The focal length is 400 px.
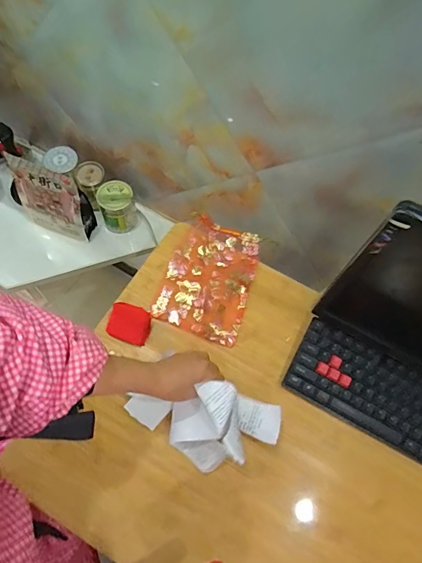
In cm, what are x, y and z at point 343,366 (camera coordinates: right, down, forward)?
(20.8, 13.3, 62.4)

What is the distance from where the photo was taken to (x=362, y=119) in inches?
21.45

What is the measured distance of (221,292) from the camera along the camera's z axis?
686 millimetres

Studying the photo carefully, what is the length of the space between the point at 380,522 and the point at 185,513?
277 mm

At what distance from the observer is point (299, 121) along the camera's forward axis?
600 mm

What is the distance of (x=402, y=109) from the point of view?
513 millimetres

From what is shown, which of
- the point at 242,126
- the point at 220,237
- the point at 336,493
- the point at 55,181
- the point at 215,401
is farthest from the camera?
the point at 55,181

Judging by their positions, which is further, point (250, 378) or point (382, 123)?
point (250, 378)

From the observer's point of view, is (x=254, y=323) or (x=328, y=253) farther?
(x=328, y=253)

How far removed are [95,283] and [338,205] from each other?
1.01 meters

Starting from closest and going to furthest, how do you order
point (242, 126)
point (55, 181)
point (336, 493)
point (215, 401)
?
1. point (215, 401)
2. point (336, 493)
3. point (242, 126)
4. point (55, 181)

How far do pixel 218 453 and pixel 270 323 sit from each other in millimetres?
233

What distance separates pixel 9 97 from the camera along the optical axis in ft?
3.24

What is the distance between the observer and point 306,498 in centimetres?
57.5

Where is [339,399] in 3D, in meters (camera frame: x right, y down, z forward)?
(0.197, 0.181, 0.609)

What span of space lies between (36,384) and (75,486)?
0.28 m

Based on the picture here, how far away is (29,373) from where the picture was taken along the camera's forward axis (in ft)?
1.17

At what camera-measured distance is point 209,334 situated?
0.66 metres

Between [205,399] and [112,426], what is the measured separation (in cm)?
15.1

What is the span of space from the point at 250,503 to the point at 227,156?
0.57 metres

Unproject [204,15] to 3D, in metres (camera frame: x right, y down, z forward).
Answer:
(-0.009, -0.363, 0.543)

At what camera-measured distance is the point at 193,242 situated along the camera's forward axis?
72.7cm

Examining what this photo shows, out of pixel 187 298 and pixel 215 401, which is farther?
pixel 187 298
